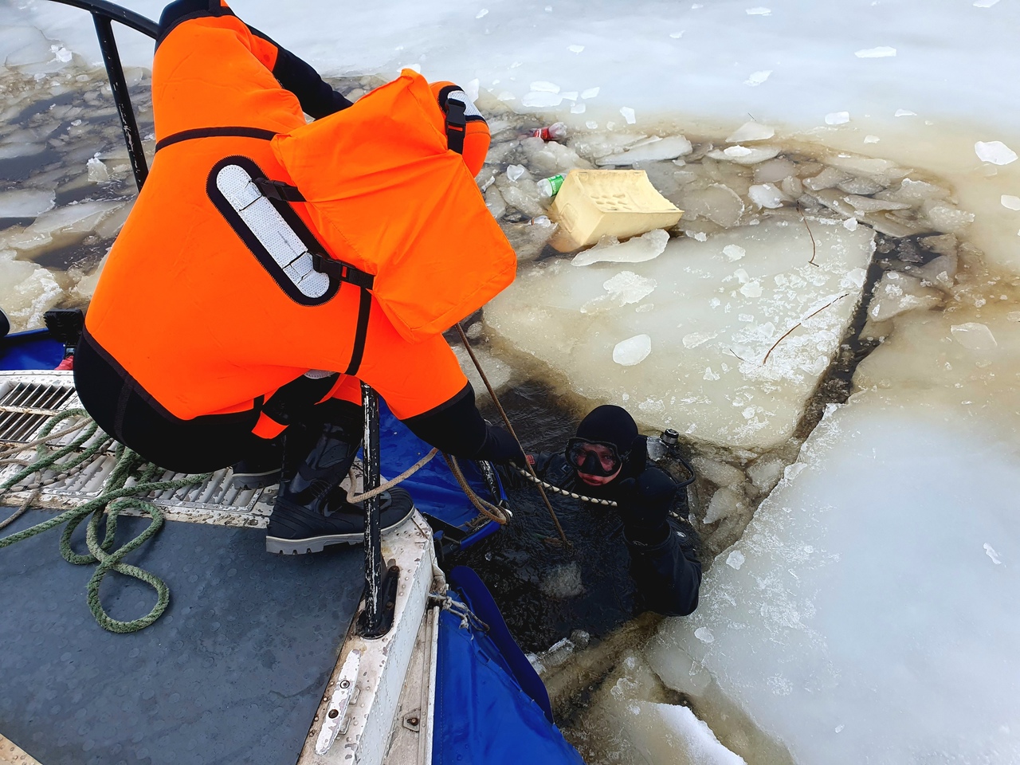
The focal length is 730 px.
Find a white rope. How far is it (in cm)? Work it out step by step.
Position in the image: (564, 491)
Endpoints: (514, 466), (618, 506)
Apparent size = sqrt((618 - 514)^2 + (506 - 466)^2) = 111 px
Physical size ≈ 29.5 cm
Distance = focal length * physical size / apparent size = 730 * 29.5 / 111 = 194.0 cm
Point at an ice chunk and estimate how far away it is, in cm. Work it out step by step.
Position in the image: (625, 250)
Endpoints: (570, 261), (668, 241)
Apparent size = sqrt((668 - 570)^2 + (261 - 241)^2) = 100 px
Physical size ≈ 39.0 cm
Distance = focal length * physical size / apparent size = 730 * 39.0 / 100 = 284.7 cm
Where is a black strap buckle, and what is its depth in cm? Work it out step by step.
Position in the image: (342, 272)
Endpoints: (312, 259), (374, 284)
Apparent size = sqrt((374 - 312)^2 + (284 - 259)^2) = 67 px
Physical size ≈ 9.8 cm
Distance = focal length * physical size / apparent size = 730 * 9.8 / 67 = 106.8 cm
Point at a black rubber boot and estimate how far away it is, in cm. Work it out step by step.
Position in the image: (320, 485)
Endpoints: (312, 551), (341, 402)
Apparent size = sqrt((341 - 312)^2 + (551 - 402)^2) = 152 px
Physical size ≈ 30.1 cm
Distance = focal length * physical size / apparent size = 730 * 30.1 / 152 = 144.6 cm
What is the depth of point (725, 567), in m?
1.879
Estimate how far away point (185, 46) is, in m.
1.163
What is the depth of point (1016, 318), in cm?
235.0
